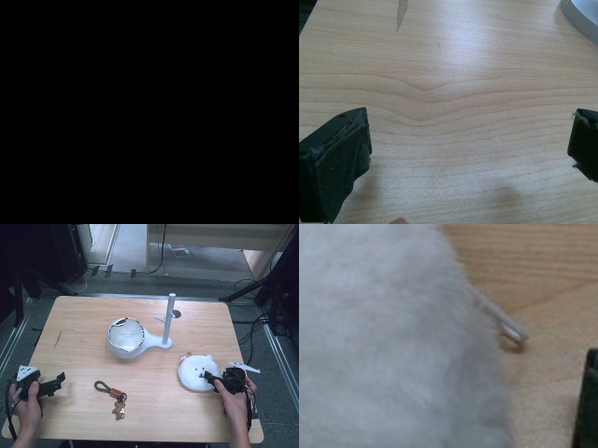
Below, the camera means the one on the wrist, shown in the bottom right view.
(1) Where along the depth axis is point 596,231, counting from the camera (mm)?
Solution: 134mm
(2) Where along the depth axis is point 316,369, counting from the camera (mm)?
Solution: 91mm
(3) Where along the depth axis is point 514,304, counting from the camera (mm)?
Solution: 127mm
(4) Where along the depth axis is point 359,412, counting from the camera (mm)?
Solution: 89mm
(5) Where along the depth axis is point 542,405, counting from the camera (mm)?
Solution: 115mm
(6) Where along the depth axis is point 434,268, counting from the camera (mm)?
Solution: 101mm
